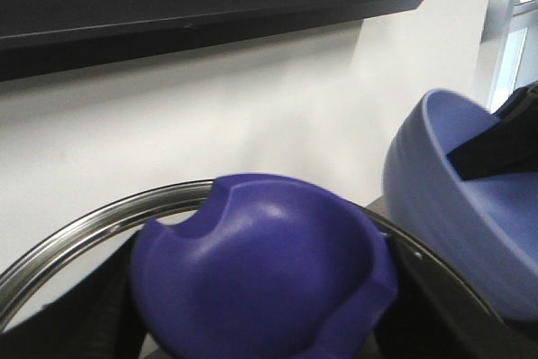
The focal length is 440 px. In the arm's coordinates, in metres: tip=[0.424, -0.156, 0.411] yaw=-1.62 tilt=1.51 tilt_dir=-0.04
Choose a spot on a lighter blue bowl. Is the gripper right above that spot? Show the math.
Lighter blue bowl: pixel (489, 225)
Spot straight below the gripper: (265, 264)
Error right in the picture ≈ 0.097 m
Error up in the picture ≈ 0.069 m
Picture right, in the arm's axes = (cos(yaw), sin(yaw)) = (cos(-1.62), sin(-1.62)) = (-0.049, -0.999)
Picture up, in the arm's axes = (-sin(yaw), cos(yaw)) = (0.999, -0.049)
Move = error right · picture right + error up · picture up = 0.097 · (-0.049, -0.999) + 0.069 · (0.999, -0.049) = (0.064, -0.100) m
Goal = tip + move = (0.424, -0.156) + (0.064, -0.100) = (0.488, -0.256) m
Length of the move = √(0.064² + (-0.100)²) = 0.119 m
Lined up (within 0.02 m)? 0.119 ≥ 0.02, so no
